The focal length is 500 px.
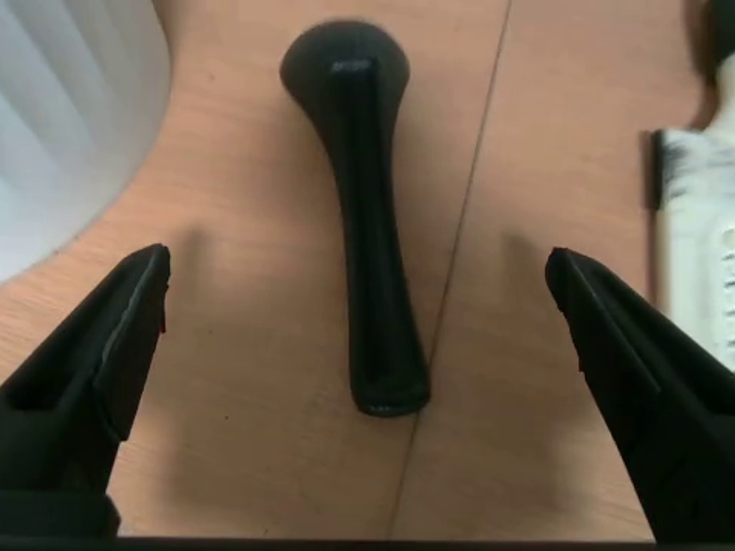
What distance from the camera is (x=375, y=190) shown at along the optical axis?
146 mm

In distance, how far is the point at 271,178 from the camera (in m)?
0.167

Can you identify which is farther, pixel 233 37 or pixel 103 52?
pixel 233 37

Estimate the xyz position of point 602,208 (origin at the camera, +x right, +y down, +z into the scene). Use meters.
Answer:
(0.079, -0.022, 0.175)

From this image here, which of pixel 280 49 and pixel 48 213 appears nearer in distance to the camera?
pixel 48 213

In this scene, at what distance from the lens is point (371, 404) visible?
0.132 meters

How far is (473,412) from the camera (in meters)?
0.140

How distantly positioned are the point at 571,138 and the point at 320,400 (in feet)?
0.434

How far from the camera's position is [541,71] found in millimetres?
206

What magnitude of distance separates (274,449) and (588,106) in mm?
169

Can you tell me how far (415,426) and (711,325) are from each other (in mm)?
87

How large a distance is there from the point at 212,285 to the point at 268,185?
1.56 inches

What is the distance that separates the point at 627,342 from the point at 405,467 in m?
0.064

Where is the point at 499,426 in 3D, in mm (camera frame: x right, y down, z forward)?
(36, 41, 140)

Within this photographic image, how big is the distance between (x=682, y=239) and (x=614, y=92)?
0.073m

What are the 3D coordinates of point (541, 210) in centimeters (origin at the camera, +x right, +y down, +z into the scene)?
(5.8, -2.2, 17.3)

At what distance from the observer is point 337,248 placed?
15.9 centimetres

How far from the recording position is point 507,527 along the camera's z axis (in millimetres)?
129

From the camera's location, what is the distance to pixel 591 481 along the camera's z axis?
13.5 cm

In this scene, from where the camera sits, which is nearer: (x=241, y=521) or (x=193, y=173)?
(x=241, y=521)

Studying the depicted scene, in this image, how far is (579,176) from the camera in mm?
181
